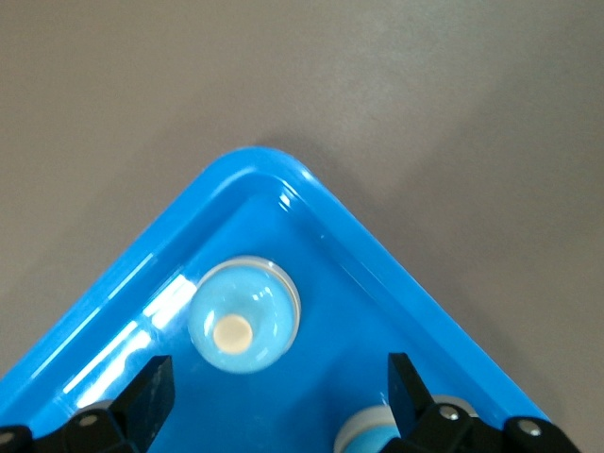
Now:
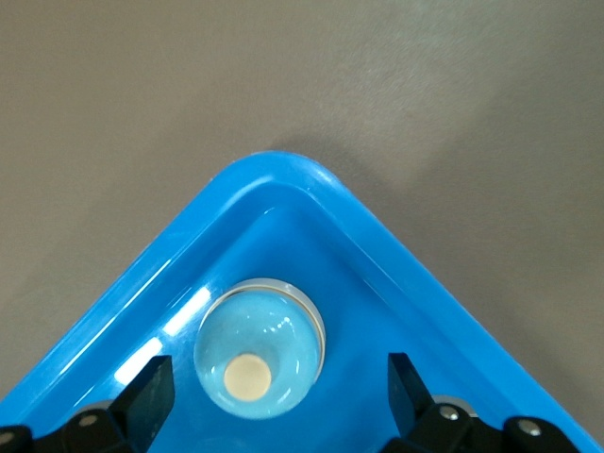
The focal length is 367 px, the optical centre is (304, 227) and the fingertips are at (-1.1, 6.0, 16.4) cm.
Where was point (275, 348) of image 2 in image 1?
[257, 312]
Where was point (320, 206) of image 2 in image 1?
[296, 194]
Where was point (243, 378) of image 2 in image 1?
[229, 334]
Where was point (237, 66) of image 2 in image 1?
[226, 74]
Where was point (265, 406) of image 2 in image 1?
[247, 359]
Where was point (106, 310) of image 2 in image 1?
[109, 284]
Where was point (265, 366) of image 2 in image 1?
[248, 326]
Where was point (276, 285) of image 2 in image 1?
[260, 261]
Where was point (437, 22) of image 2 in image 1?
[395, 39]
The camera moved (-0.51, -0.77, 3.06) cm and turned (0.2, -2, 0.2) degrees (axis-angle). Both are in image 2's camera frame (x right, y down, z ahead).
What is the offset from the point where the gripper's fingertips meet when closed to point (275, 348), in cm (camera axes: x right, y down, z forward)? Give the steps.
In image 1: (257, 312)
Lens distortion: small
With the camera's turn undone = (257, 312) rotated by (-0.2, 2, -0.2) degrees = (270, 313)
Disparity in y = 313 − 348 = -35 px
Pixels from centre = 313 − 227 = 86 px
Depth = (focal length × move down − pixels from centre × move ahead) / disparity = (367 × (-0.77) − 86 × 3.06) / (-35) = (-282.59 − 263.16) / (-35) = -545.75 / (-35) = 15.6 cm
Right of the camera = (x − centre x) × depth / focal length = (275 − 304) × 15.6 / 367 = -1.2 cm
Down from the camera = (y − centre y) × depth / focal length = (348 − 227) × 15.6 / 367 = 5.1 cm
Offset = (right, down, depth) − fingertips = (-1.2, 5.1, 15.6) − (-1.1, 6.0, 16.4) = (-0.1, -0.9, -0.8) cm
Is that point where the fingertips would close? yes
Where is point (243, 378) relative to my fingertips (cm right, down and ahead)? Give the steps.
In image 1: (229, 334)
Lens distortion: small
With the camera's turn undone = (229, 334) rotated by (-0.2, 2, -0.2) degrees = (243, 335)
Disparity in y = 335 − 378 = -43 px
Pixels from centre = 335 − 227 = 108 px
Depth = (focal length × move down − pixels from centre × move ahead) / disparity = (367 × (-0.77) − 108 × 3.06) / (-43) = (-282.59 − 330.48) / (-43) = -613.07 / (-43) = 14.3 cm
Right of the camera = (x − centre x) × depth / focal length = (243 − 304) × 14.3 / 367 = -2.4 cm
Down from the camera = (y − centre y) × depth / focal length = (378 − 227) × 14.3 / 367 = 5.9 cm
Offset = (right, down, depth) − fingertips = (-2.4, 5.9, 14.3) − (-1.1, 6.0, 16.4) = (-1.3, -0.1, -2.1) cm
Is that point where the fingertips would close? yes
